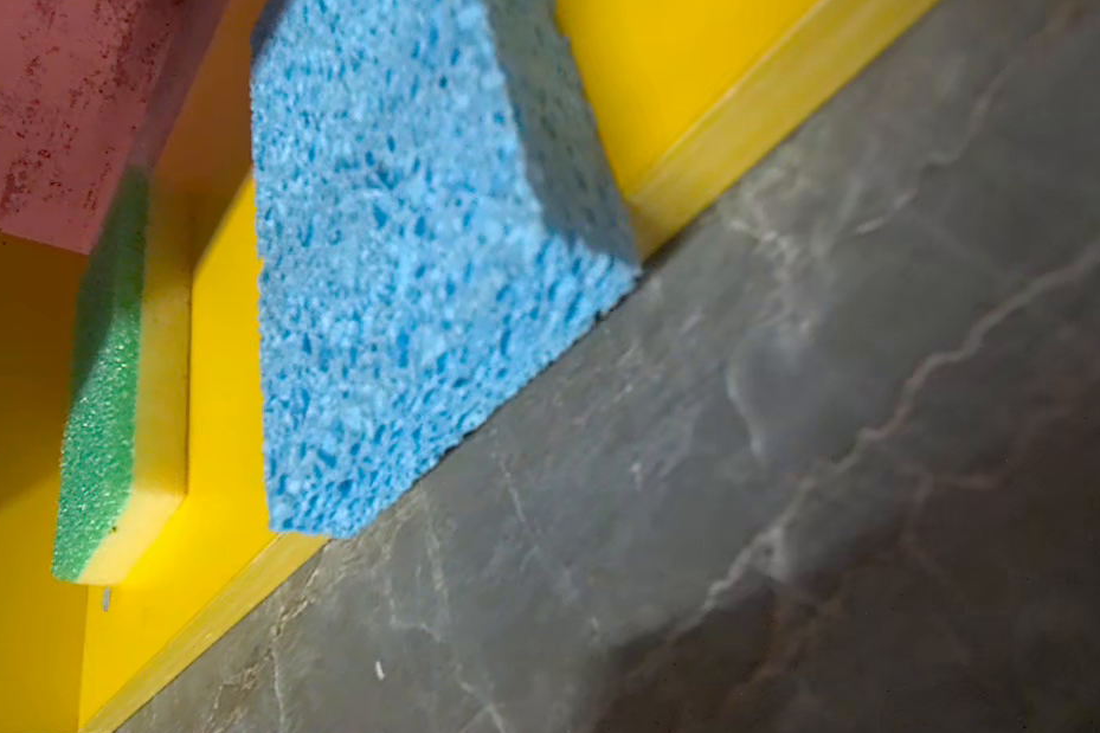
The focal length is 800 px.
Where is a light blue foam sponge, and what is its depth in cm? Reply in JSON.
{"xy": [439, 211], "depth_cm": 10.5}
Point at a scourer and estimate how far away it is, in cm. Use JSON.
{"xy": [116, 482], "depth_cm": 22.0}
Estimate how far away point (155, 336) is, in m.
0.243
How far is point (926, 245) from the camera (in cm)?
8.2
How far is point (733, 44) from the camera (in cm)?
9.1
